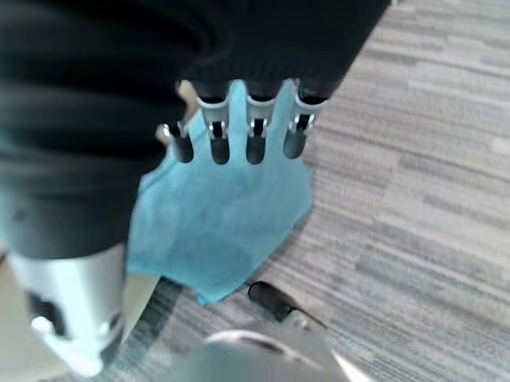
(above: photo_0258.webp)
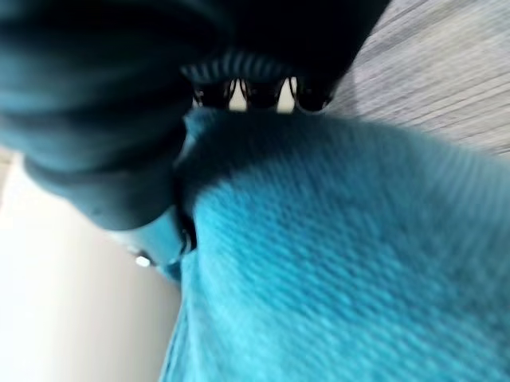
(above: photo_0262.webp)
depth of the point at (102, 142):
6.2 cm
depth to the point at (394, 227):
7.3 cm
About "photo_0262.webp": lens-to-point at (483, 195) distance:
7.3 cm
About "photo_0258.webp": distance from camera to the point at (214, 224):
44.1 cm
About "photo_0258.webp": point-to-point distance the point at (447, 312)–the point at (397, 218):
19.6 cm
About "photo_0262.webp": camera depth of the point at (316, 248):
7.6 cm
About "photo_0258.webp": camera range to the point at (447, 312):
47.8 cm
